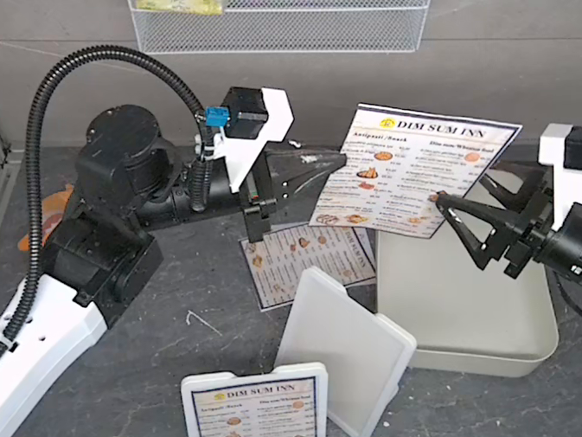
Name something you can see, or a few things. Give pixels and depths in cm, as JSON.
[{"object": "rear menu holder with menu", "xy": [367, 354], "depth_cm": 75.2}, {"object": "front white menu holder", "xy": [269, 427], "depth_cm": 76.3}, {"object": "dim sum inn menu sheet", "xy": [262, 432], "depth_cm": 76.7}, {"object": "white wire mesh basket", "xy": [370, 0], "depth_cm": 90.6}]
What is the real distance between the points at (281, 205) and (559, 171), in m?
0.249
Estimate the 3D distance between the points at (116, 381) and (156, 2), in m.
0.552
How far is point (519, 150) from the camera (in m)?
0.559
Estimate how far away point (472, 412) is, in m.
0.902
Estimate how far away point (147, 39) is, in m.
0.981
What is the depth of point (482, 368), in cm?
92.4
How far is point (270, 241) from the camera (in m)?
1.092
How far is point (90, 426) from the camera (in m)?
0.890
